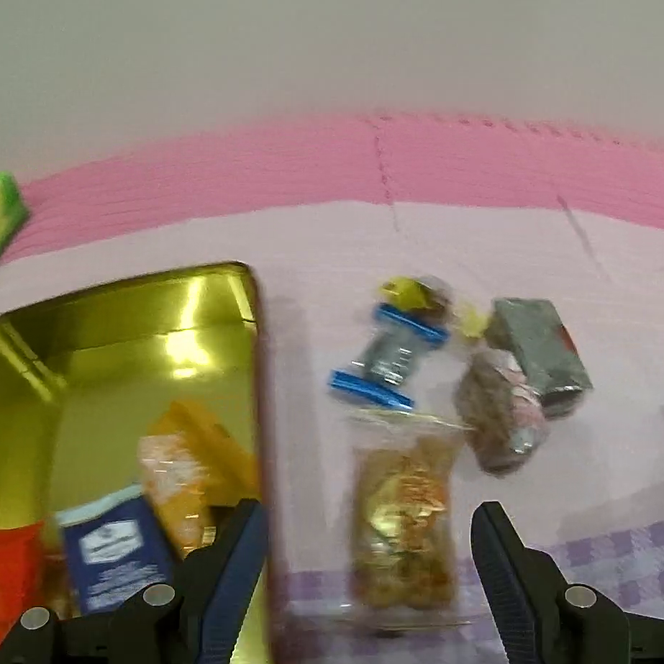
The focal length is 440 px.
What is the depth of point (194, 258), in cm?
27.7
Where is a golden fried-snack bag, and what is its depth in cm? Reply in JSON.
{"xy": [406, 531], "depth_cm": 17.0}
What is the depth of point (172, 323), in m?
0.233
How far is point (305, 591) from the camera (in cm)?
17.5
